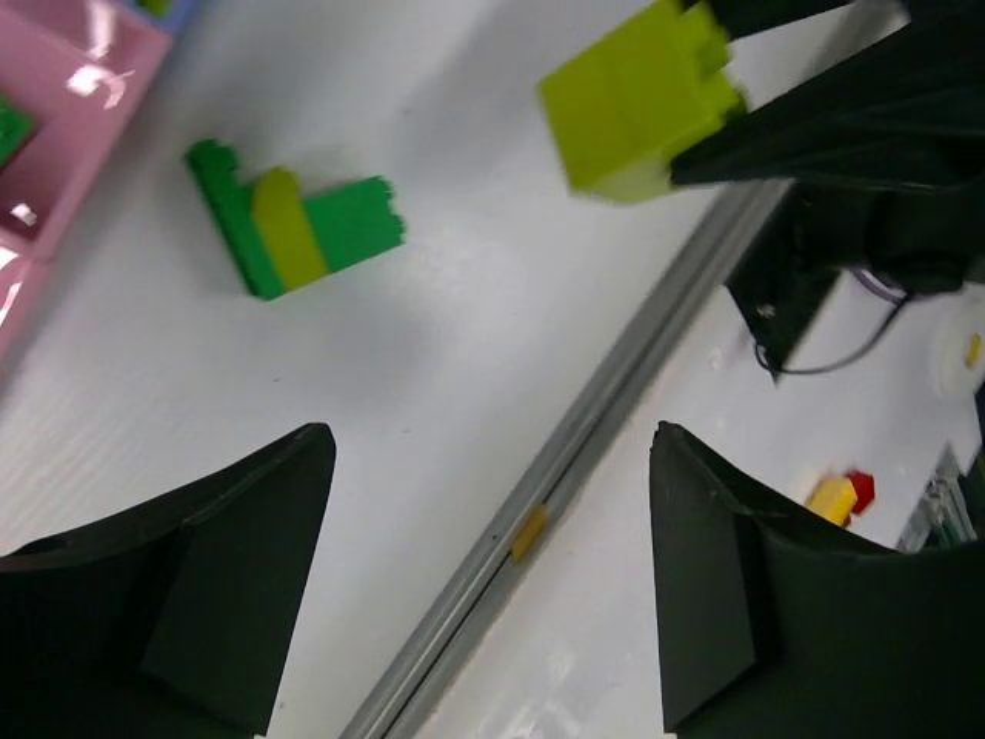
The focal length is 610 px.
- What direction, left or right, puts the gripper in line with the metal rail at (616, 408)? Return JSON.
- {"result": "right"}
